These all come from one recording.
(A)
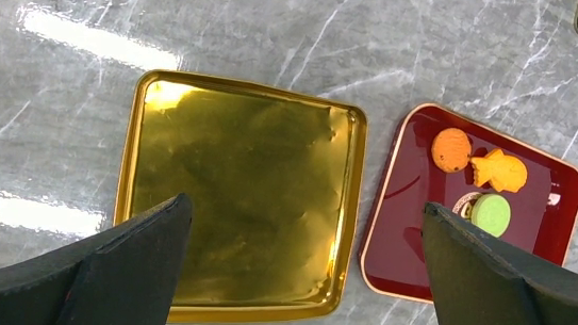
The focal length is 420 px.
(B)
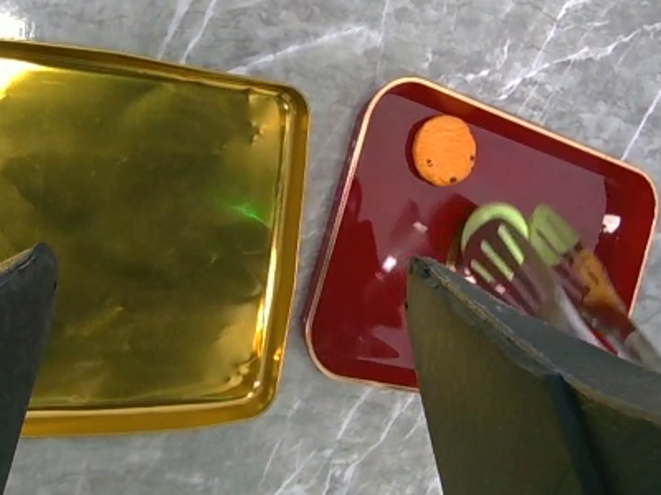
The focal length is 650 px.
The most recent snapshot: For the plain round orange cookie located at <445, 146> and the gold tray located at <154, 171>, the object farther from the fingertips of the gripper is the plain round orange cookie.
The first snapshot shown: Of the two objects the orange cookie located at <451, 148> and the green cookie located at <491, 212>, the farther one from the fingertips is the green cookie.
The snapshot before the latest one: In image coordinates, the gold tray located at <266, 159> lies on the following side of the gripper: left.
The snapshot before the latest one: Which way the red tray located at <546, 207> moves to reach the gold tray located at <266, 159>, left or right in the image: left.
